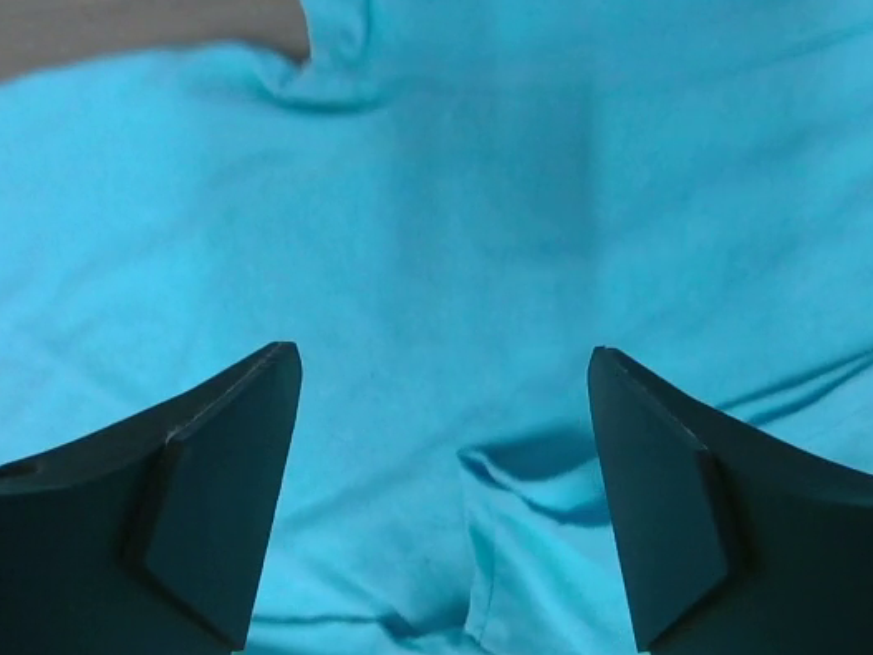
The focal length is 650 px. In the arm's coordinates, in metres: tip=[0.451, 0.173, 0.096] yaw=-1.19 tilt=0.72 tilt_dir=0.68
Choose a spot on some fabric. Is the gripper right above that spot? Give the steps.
Fabric: pixel (550, 614)
Where the gripper would land: (497, 295)
Gap right in the picture ≈ 0.022 m
Gap up in the picture ≈ -0.124 m
Picture right, in the arm's axes = (cos(yaw), sin(yaw)) = (cos(-1.19), sin(-1.19)) = (0.372, -0.928)
Picture up, in the arm's axes = (-sin(yaw), cos(yaw)) = (0.928, 0.372)
Move = gap right × picture right + gap up × picture up = 0.022 × (0.372, -0.928) + (-0.124) × (0.928, 0.372) = (-0.107, -0.067) m
Target = tip + move = (0.451, 0.173) + (-0.107, -0.067) = (0.344, 0.106) m
Distance to move = √((-0.107)² + (-0.067)²) = 0.126 m
Lined up (within 0.02 m)? 0.126 ≥ 0.02, so no
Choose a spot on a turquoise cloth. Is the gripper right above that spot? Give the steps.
Turquoise cloth: pixel (660, 125)
Where the gripper would land: (497, 295)
Gap right in the picture ≈ 0.048 m
Gap up in the picture ≈ 0.056 m
Picture right, in the arm's axes = (cos(yaw), sin(yaw)) = (cos(-1.19), sin(-1.19)) = (0.372, -0.928)
Picture up, in the arm's axes = (-sin(yaw), cos(yaw)) = (0.928, 0.372)
Move = gap right × picture right + gap up × picture up = 0.048 × (0.372, -0.928) + 0.056 × (0.928, 0.372) = (0.070, -0.024) m
Target = tip + move = (0.451, 0.173) + (0.070, -0.024) = (0.521, 0.149) m
Distance to move = √(0.070² + (-0.024)²) = 0.074 m
Lined up (within 0.02 m)? 0.074 ≥ 0.02, so no
